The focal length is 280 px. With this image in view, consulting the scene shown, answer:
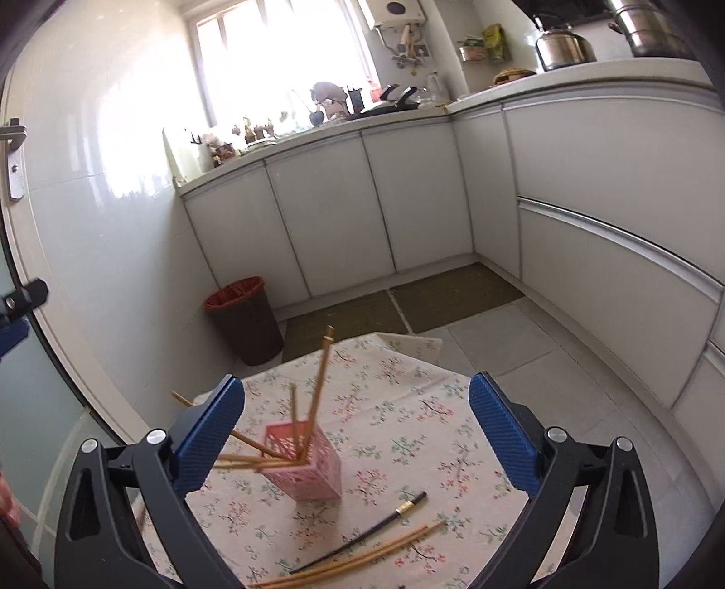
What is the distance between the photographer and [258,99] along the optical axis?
1.34 metres

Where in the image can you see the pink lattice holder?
(302, 462)

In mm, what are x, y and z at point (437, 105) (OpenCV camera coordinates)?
(413, -1005, 1147)

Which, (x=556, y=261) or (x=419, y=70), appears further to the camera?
(x=419, y=70)

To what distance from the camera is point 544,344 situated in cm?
73.1

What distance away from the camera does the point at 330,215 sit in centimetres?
110.5

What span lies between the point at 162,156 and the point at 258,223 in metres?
0.54

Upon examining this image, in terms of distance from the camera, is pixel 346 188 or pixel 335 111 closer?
pixel 346 188

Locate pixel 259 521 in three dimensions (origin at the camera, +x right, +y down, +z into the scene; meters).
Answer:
(-0.134, 0.303, 0.275)

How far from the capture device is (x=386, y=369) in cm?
48.3

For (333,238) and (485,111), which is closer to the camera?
(485,111)

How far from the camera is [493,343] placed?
0.82m

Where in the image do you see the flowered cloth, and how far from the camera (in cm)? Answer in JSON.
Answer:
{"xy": [399, 435], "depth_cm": 36.6}

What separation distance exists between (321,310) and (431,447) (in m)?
1.02

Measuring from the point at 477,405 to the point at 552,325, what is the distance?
92.4 centimetres

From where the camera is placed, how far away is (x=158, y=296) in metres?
0.73

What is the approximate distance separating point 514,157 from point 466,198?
43.5cm

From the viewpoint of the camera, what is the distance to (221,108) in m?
1.32

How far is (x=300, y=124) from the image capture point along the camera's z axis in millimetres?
1424

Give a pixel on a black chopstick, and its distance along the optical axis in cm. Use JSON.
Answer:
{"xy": [367, 534], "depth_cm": 24.1}
